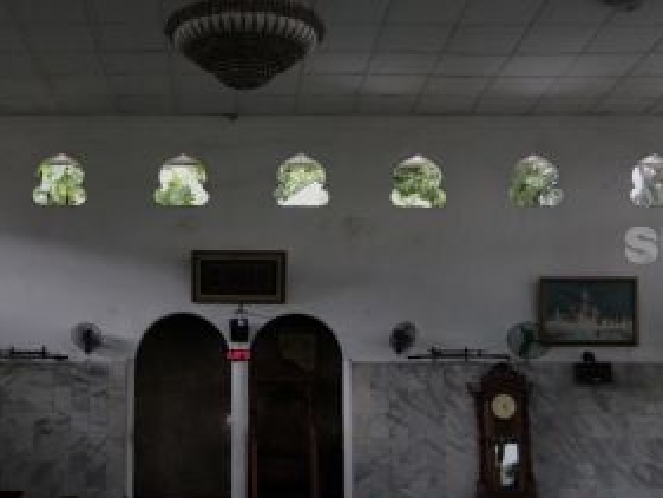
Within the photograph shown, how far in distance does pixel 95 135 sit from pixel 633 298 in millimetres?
5793

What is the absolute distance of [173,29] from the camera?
18.1 ft

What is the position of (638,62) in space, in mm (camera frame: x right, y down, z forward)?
(2693, -1650, 9185)

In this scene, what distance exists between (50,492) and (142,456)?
1.26 m

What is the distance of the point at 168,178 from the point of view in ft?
34.5

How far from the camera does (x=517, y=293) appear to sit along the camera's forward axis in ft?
34.5

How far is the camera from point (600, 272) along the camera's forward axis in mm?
10613

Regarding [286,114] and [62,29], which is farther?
[286,114]

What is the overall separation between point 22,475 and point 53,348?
1.29 metres

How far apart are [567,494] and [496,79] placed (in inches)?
163

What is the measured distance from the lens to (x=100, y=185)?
1036 cm

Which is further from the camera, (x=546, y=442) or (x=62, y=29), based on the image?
(x=546, y=442)

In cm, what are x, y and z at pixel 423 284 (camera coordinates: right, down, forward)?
(93, 36, 1046)

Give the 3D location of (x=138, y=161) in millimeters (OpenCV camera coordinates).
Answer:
(-2038, -919, 10425)

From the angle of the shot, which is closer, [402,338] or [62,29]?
[62,29]

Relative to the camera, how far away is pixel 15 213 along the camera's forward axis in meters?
10.2

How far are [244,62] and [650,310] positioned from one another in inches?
256

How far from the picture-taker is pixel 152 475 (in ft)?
35.4

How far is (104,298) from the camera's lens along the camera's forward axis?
399 inches

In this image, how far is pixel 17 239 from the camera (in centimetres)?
1015

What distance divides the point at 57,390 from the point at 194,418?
1675 millimetres
